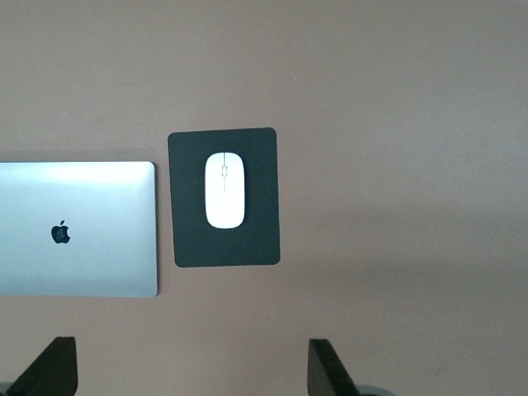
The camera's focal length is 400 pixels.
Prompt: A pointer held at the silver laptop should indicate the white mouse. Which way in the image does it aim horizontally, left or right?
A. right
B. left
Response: A

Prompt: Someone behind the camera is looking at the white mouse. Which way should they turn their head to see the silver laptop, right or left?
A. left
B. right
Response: A

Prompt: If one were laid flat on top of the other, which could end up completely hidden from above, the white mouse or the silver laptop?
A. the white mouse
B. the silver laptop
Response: A

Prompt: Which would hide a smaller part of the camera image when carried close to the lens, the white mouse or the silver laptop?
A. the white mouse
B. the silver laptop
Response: A

